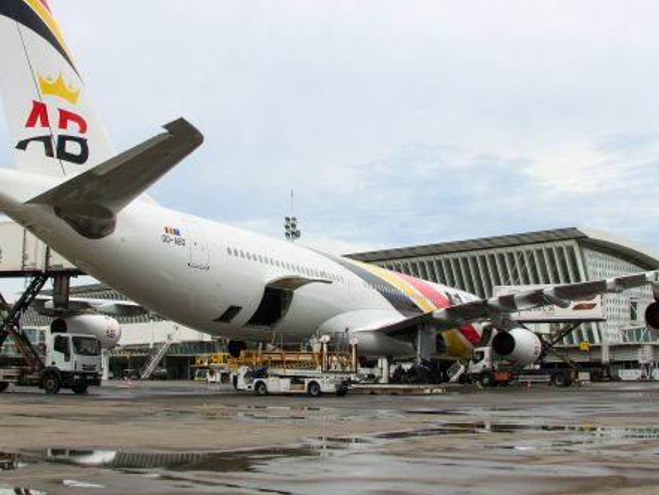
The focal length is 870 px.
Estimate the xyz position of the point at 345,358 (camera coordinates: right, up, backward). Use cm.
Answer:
(60, -405, -3197)

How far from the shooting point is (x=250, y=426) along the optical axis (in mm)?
13530

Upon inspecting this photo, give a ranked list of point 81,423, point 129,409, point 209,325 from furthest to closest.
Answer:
point 209,325 > point 129,409 > point 81,423

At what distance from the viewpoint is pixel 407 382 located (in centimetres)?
3841

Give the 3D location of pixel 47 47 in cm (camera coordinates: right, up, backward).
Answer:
(-720, 510, -2191)

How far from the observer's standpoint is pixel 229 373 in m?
38.8

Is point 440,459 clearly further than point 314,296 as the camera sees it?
No

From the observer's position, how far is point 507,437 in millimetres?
11847

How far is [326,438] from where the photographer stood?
11.5m

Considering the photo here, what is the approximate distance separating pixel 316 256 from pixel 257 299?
5.27 m

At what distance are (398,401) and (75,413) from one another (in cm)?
1020

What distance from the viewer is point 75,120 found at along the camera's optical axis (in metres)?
23.0

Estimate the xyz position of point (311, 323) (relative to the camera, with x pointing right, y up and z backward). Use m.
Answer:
(-0.68, -2.87, -32.79)

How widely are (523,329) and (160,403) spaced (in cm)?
2432

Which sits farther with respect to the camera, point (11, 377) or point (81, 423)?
point (11, 377)

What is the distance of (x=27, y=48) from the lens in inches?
848

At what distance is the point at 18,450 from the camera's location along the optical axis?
9.15m

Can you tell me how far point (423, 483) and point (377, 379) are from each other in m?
39.6

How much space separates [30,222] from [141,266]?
374 centimetres

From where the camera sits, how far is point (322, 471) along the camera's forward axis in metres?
7.89

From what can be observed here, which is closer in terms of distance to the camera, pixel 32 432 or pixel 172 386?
pixel 32 432

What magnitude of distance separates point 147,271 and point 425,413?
9.96 m

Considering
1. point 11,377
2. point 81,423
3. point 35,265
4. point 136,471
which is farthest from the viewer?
point 35,265
